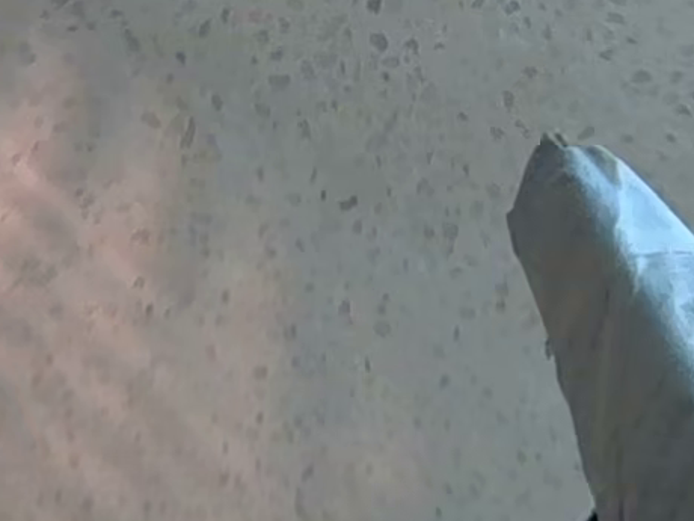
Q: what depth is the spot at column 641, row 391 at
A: 0.102 m
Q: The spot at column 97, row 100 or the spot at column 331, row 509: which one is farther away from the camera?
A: The spot at column 331, row 509
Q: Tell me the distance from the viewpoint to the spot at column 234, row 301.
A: 0.237 m
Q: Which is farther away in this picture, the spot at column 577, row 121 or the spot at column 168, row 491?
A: The spot at column 168, row 491
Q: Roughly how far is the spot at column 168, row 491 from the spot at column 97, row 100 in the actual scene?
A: 0.107 m
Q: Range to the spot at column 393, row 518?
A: 0.262 m
